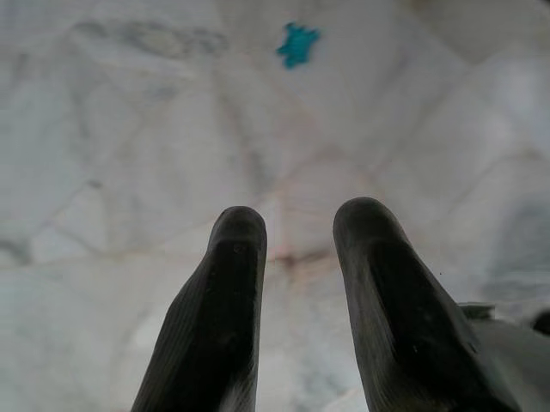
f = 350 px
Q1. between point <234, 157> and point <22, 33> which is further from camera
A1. Point <22, 33> sits farther back.

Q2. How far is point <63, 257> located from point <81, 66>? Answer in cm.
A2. Roughly 45 cm in a straight line.

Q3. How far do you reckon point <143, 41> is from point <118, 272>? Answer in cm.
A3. Somewhere around 54 cm.

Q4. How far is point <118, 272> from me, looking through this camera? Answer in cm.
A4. It's 80 cm away.

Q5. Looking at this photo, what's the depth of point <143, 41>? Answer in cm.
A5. Approximately 83 cm.

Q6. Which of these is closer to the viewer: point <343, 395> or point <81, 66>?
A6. Closer: point <343, 395>

